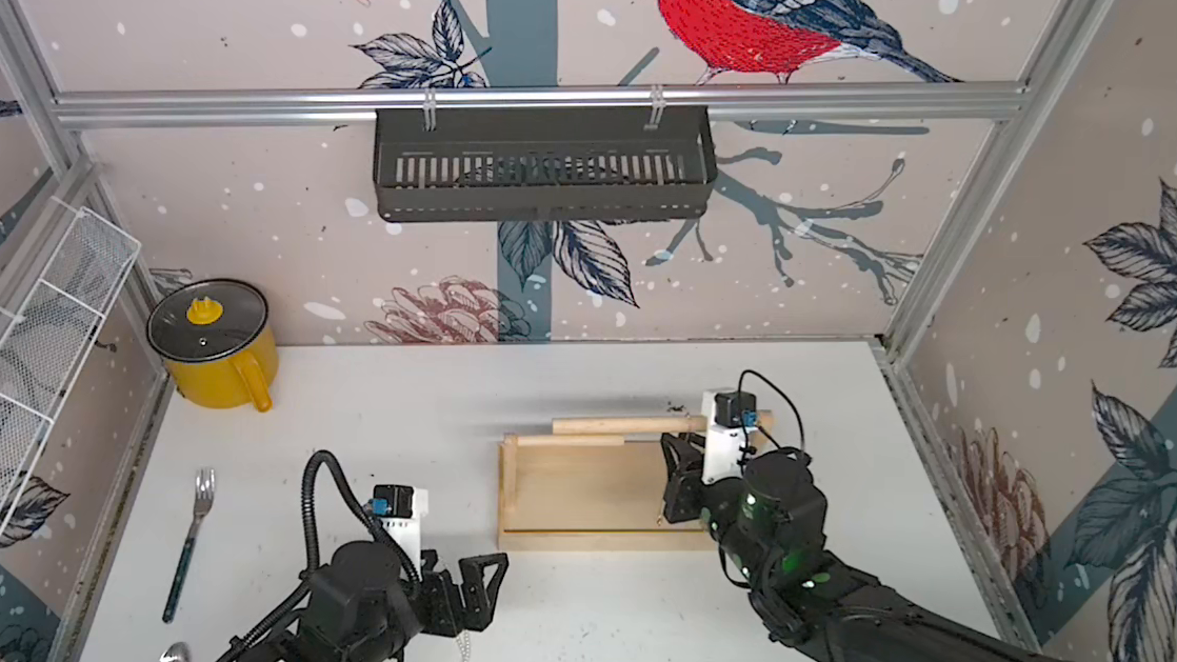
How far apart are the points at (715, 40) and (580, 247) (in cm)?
33.2
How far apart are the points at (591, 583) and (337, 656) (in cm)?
44.6
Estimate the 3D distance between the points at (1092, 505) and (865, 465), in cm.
27.9
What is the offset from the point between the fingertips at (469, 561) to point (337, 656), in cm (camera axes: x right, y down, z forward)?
-9.9, 3.6, -20.1
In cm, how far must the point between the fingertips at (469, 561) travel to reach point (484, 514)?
22.7
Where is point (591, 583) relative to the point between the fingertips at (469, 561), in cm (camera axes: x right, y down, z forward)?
15.1, 6.1, 16.8
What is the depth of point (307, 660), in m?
0.631
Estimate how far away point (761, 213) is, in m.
1.096
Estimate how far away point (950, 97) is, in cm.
94.4
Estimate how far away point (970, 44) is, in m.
0.901
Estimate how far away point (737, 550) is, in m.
0.707
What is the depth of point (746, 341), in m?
1.273
